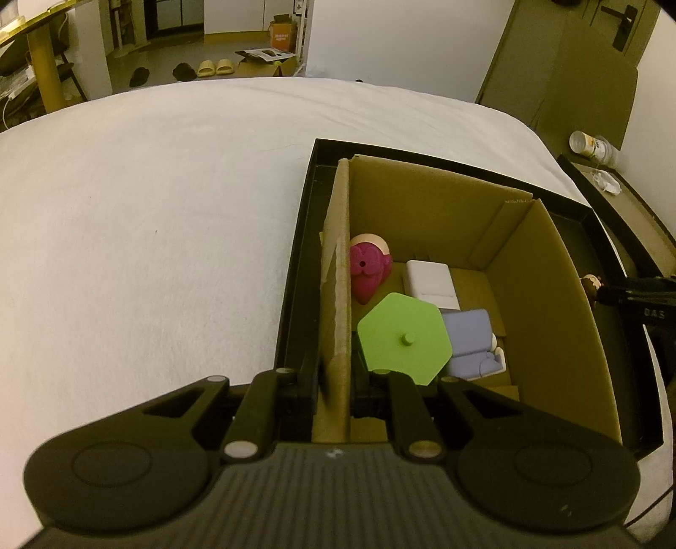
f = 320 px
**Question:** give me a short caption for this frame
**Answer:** Gripper over an open box of small objects

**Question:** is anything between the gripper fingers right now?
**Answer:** The near wall of the open cardboard box appears to be between the fingers, though it's not clear if they're actually touching it.

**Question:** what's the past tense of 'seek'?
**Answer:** sought

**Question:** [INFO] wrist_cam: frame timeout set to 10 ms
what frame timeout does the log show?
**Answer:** The log shows a frame timeout of 10 ms.

**Question:** Along the viewing direction, how far away is pixel [103, 147]? Roughly is fine.
**Answer:** ~325 millimetres

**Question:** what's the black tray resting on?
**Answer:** The black tray is on a surface covered with white cloth.

